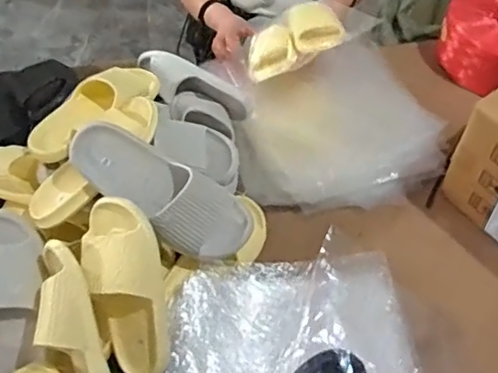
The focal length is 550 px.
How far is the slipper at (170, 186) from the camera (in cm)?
80.7
